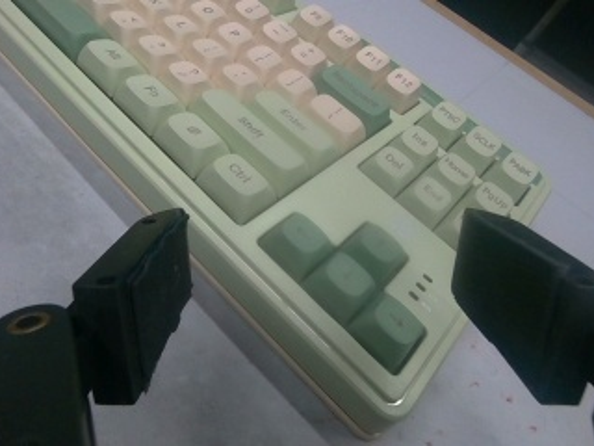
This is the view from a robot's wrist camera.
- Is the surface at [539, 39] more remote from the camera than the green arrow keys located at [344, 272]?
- yes
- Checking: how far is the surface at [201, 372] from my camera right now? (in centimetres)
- 12.1 cm or so.
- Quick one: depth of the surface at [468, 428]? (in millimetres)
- 139 mm or so.
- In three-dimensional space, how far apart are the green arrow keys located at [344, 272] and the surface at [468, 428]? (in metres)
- roughly 0.073 m
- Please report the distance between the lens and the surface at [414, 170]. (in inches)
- About 6.5 in from the camera.
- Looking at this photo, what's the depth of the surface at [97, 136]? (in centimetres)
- Roughly 14.2 cm from the viewpoint.
